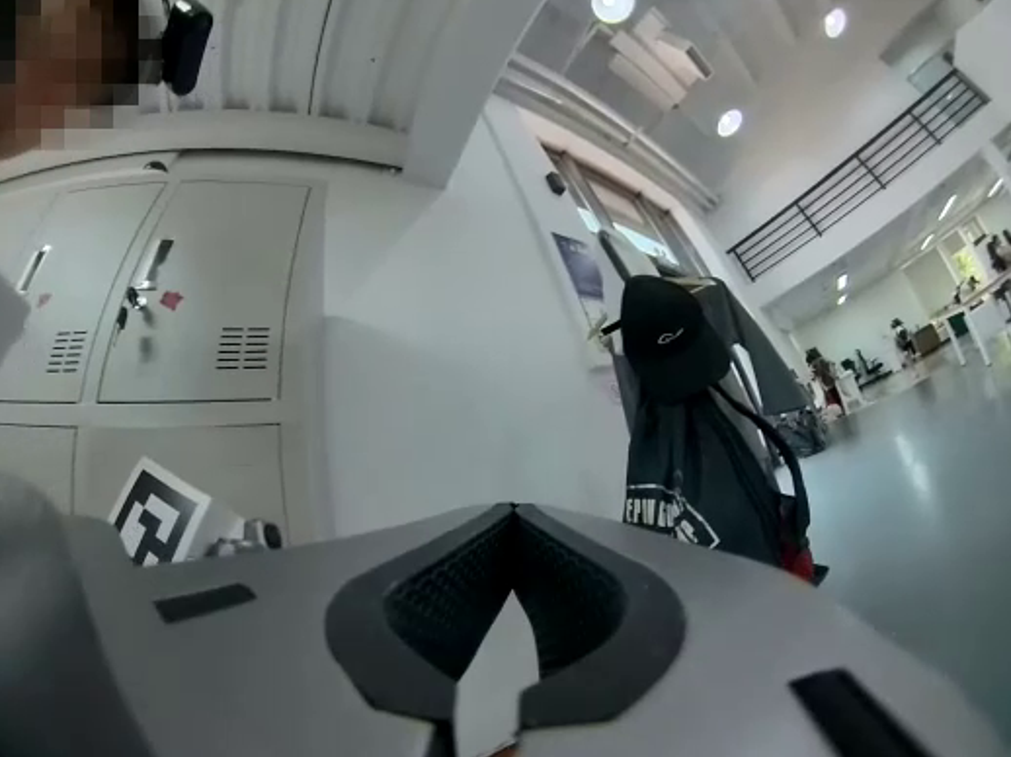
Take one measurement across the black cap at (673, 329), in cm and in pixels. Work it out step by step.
Actual size ≈ 16.2 cm
Endpoints: (627, 355), (703, 314)
Size in pixels = √((703 - 627)² + (355 - 314)²) = 86 px
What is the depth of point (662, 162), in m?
3.956
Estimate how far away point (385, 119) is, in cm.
114.3
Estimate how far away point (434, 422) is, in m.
0.847
